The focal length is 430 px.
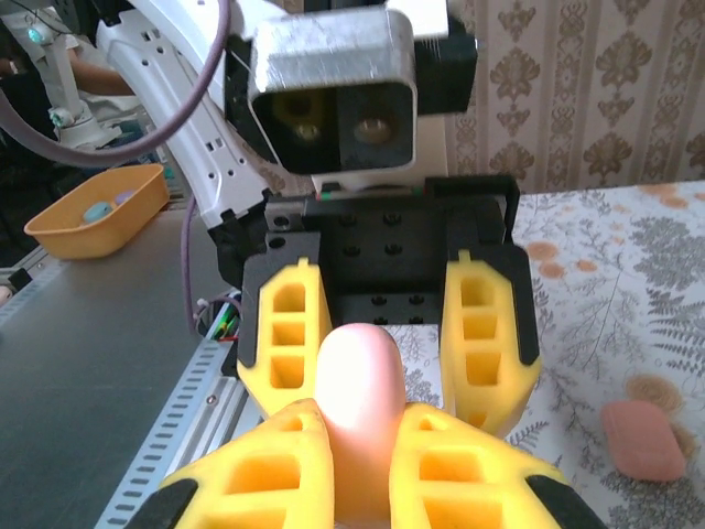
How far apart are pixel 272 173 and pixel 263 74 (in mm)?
673

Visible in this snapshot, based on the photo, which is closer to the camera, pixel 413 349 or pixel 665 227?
pixel 413 349

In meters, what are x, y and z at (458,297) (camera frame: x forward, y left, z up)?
(0.134, -0.032, -0.010)

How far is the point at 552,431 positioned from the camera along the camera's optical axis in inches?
13.52

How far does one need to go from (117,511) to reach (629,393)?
439 millimetres

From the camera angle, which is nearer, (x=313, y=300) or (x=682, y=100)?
(x=313, y=300)

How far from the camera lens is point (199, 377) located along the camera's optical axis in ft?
1.508

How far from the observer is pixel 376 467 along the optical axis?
8.3 centimetres

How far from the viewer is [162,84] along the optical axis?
36.6 cm

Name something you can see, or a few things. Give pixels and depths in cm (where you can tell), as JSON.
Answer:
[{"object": "orange bin", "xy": [100, 211]}, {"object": "salmon rounded-rectangle block", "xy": [644, 442], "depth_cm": 30.6}]

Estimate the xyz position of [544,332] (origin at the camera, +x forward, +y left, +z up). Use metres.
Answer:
(0.426, -0.188, -0.068)

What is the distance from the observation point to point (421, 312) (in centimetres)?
17.8

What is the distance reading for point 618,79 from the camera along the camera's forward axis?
59.9 centimetres

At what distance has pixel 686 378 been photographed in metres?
0.359

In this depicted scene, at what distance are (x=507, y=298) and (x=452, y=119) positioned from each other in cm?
59.3

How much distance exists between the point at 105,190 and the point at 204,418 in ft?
2.083

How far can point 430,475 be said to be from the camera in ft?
0.228

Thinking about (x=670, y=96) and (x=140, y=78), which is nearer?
(x=140, y=78)
